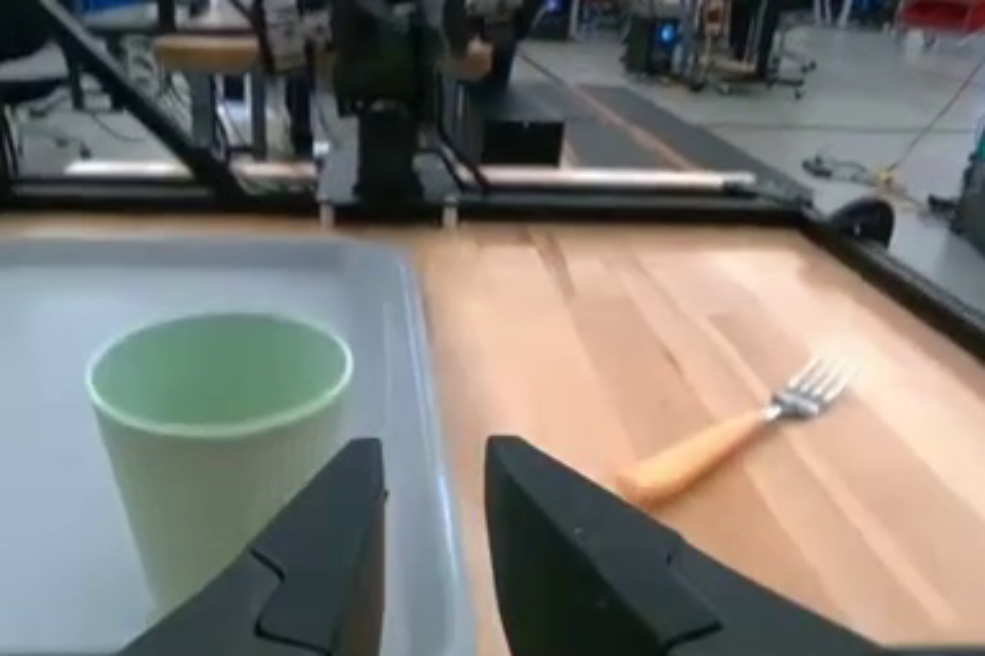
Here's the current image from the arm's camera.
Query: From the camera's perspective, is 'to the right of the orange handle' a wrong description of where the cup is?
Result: yes
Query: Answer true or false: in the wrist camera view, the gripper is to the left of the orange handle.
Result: true
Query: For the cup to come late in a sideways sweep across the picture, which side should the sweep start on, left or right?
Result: right
